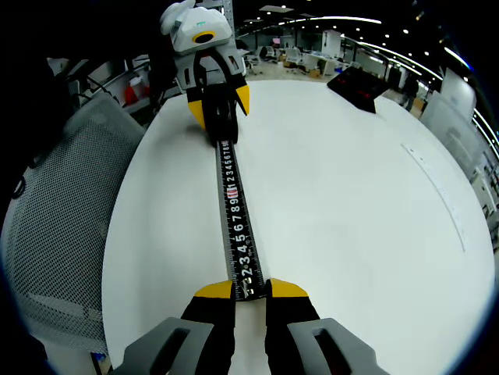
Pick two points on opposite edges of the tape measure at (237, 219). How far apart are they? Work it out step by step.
Real size ≈ 2.5 cm
Edge pixels: (222, 223), (248, 217)
Apparent size = √((248 − 222)² + (223 − 217)²) = 27 px
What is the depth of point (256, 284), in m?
0.11
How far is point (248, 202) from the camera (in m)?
0.16
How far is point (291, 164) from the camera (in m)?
0.19
